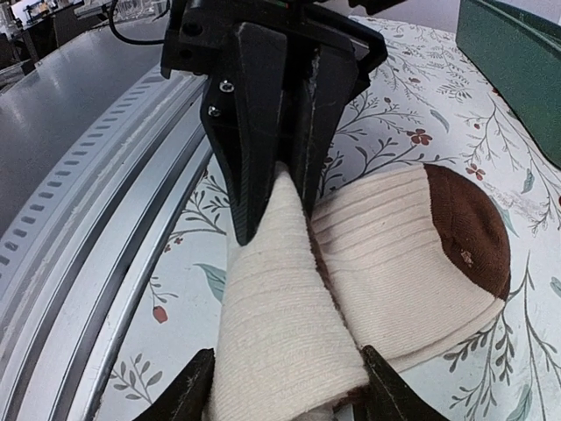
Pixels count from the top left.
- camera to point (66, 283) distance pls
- about 4.9 inches
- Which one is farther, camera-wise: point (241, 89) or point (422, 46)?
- point (422, 46)
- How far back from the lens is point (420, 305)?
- about 4.2 inches
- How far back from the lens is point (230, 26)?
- about 3.7 inches
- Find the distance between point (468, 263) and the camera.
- about 4.4 inches
